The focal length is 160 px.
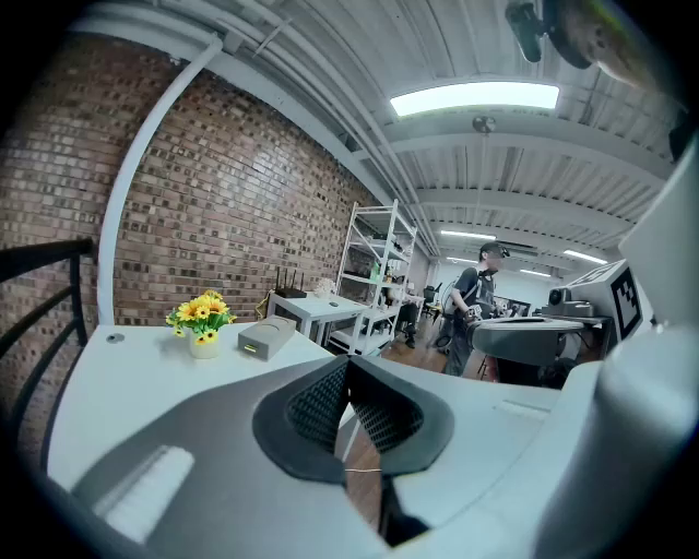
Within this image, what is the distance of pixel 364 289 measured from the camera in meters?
2.812

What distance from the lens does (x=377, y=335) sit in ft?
7.821

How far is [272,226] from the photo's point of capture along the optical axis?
4.303 feet

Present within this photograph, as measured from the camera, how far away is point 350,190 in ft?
6.653

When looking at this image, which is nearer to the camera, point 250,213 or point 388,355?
point 250,213

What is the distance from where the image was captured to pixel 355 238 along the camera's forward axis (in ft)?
7.305

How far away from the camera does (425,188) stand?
9.486 feet

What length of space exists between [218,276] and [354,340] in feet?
4.630

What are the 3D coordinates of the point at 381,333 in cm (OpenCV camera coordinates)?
(49.5, 86.4, 244.6)

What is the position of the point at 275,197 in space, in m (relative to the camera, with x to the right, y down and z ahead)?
(-0.638, -0.700, 1.272)

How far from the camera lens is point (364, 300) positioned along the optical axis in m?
2.894

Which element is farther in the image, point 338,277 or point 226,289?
point 338,277

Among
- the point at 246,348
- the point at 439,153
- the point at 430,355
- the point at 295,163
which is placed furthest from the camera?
the point at 430,355

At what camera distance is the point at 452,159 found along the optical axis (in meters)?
1.872

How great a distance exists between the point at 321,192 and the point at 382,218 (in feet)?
2.969

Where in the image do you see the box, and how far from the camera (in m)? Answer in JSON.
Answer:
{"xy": [264, 337], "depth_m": 0.474}

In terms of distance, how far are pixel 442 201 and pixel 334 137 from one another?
2.266m

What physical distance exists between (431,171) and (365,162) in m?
1.168
